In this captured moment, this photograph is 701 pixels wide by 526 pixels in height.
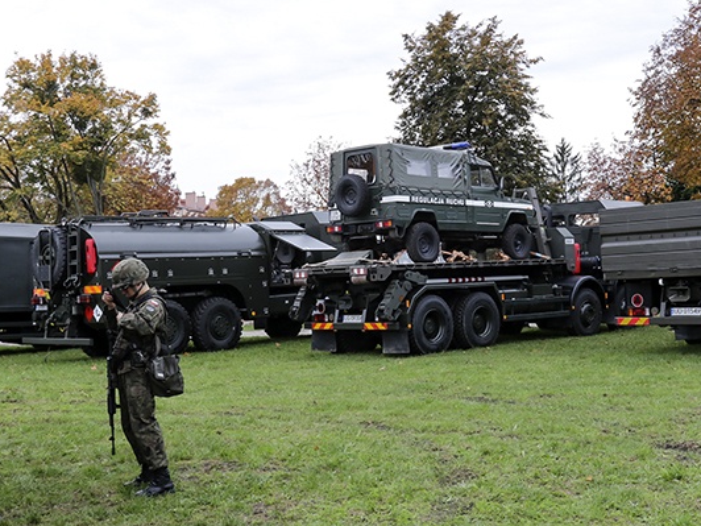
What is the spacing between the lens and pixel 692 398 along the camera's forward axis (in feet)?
31.8

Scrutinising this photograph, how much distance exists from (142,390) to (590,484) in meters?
2.90

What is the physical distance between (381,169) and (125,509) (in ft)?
36.6

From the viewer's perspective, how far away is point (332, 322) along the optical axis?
53.4 ft

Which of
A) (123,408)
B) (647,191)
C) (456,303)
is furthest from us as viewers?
(647,191)

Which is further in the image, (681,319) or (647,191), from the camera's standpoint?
(647,191)

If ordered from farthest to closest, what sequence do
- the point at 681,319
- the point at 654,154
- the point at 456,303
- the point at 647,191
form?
the point at 647,191, the point at 654,154, the point at 456,303, the point at 681,319

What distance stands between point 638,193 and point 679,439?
30433 mm

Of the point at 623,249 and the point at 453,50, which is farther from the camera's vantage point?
the point at 453,50

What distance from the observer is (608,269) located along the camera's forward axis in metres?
14.4

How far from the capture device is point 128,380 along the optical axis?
6.56 m

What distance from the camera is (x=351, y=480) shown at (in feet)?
22.1

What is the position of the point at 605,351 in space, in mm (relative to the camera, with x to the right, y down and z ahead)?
(3801, 1318, 14902)

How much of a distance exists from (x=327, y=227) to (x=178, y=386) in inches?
477

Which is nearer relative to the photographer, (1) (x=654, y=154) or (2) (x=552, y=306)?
(2) (x=552, y=306)

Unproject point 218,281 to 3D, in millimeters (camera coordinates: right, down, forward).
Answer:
(-2312, 324, 17960)

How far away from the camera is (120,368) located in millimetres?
6567

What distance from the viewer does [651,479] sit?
6.33 meters

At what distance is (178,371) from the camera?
6.75 meters

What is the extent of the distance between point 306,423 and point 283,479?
2.40m

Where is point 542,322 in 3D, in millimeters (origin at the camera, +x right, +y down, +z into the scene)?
(3547, 1098, 18559)

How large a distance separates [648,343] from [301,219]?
27.3 feet

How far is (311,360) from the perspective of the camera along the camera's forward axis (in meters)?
15.7
